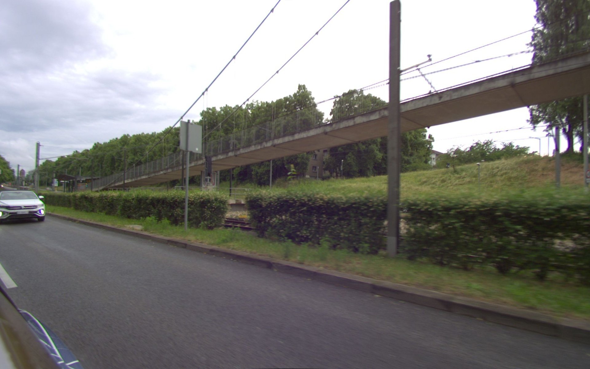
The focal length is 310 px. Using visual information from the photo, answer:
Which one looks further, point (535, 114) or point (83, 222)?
point (535, 114)

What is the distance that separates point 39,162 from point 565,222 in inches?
1390

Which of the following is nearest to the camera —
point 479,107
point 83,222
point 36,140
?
point 479,107

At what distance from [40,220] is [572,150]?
4986 cm

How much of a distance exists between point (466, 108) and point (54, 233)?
612 inches

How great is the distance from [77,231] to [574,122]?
44954 mm

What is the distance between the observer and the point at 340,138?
1649 cm

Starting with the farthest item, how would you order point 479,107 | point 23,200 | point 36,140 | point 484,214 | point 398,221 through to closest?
1. point 36,140
2. point 23,200
3. point 479,107
4. point 398,221
5. point 484,214

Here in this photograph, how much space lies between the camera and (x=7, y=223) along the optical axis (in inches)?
525

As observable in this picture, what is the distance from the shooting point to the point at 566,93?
427 inches

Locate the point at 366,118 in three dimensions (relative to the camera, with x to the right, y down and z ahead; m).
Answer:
(3.31, -2.76, 13.39)

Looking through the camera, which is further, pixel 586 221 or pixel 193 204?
pixel 193 204

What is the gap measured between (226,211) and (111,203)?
10606 mm

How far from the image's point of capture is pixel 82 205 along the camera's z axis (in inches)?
841

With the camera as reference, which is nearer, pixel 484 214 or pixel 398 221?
pixel 484 214

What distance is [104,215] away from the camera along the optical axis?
15024 mm

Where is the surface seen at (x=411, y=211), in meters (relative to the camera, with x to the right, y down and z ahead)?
(2.42, 0.54, 6.12)

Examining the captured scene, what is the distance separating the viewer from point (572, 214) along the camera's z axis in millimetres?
4495

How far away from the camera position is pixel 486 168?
39860mm

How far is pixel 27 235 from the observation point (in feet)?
32.0

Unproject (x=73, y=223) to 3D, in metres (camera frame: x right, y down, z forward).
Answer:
(-9.26, 1.65, 13.11)

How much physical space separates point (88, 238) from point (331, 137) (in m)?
11.6

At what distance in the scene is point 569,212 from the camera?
4538 mm
